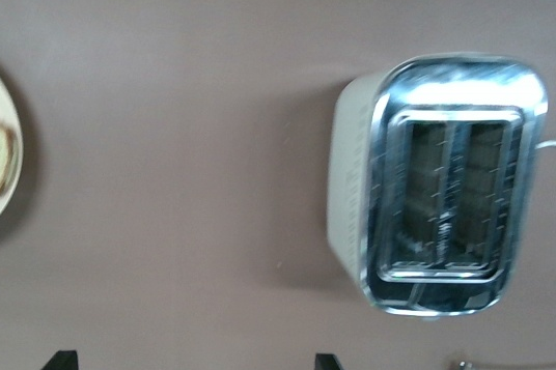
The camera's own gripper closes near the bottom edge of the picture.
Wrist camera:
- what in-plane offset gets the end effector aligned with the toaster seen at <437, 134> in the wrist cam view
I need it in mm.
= right 211 / up 112
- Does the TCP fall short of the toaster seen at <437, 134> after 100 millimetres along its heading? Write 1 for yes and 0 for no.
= 1
